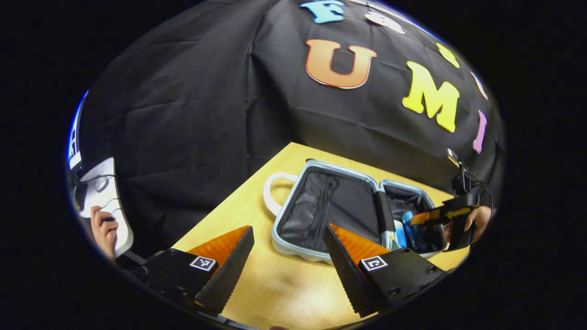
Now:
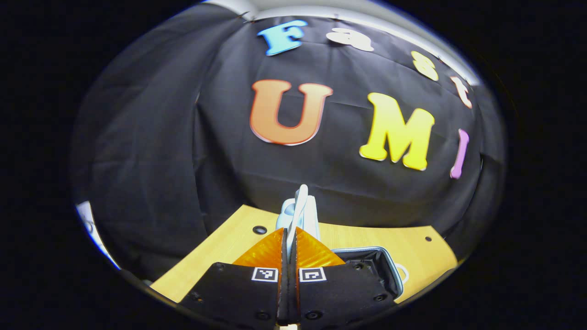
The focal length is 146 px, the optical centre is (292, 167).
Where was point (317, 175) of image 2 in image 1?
[366, 116]
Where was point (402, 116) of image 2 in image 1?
[434, 83]
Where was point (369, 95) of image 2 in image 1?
[407, 62]
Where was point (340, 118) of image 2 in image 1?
[385, 74]
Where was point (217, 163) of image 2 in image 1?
[270, 103]
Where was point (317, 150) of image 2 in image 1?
[366, 95]
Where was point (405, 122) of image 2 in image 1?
[437, 88]
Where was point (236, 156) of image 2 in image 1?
[291, 96]
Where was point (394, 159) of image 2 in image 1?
[429, 115]
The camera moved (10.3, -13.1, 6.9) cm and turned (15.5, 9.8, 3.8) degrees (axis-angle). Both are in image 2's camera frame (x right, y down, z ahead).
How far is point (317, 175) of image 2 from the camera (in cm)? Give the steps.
Same point in image 1: (366, 116)
Lens distortion: too large to triangulate
Depth ≈ 52.5 cm
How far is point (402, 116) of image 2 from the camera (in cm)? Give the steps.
Same point in image 1: (434, 83)
Lens distortion: too large to triangulate
Depth ≈ 41.7 cm
